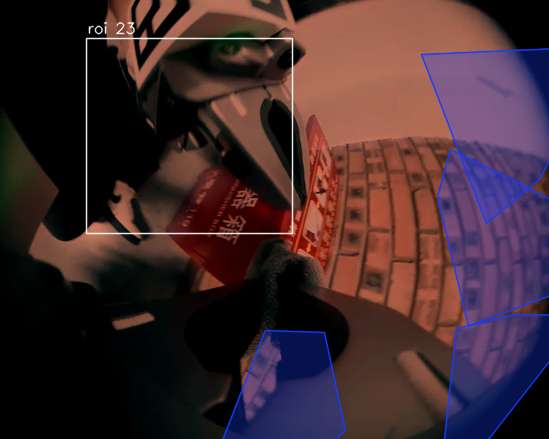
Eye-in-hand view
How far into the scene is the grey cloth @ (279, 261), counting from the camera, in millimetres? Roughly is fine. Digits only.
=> 103
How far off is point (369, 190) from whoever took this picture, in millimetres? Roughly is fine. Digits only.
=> 305
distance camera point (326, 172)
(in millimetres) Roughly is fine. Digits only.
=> 272
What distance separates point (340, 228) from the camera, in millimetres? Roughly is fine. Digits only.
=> 306
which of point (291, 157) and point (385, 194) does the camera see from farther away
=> point (385, 194)
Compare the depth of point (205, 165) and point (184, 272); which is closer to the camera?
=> point (184, 272)
